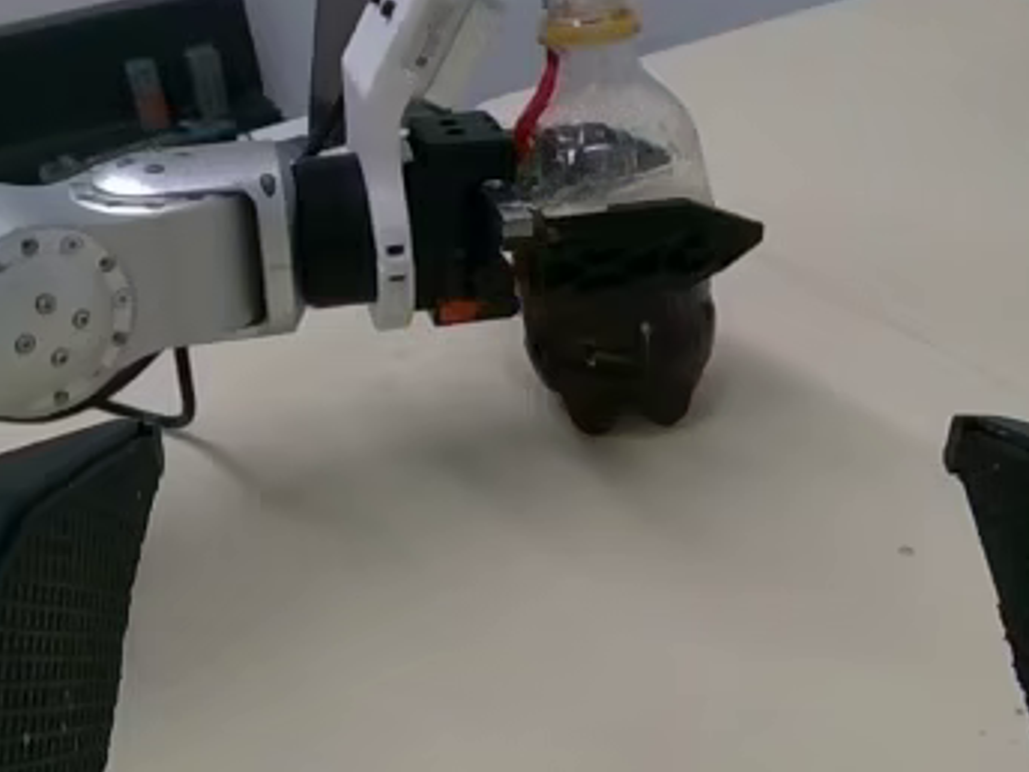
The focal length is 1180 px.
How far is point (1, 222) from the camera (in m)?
0.331
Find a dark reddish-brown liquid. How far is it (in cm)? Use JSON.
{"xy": [626, 351], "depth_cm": 39.6}
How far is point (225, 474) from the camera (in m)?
0.422
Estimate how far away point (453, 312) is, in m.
0.393
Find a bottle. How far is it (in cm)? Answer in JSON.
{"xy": [608, 136], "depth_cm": 38.0}
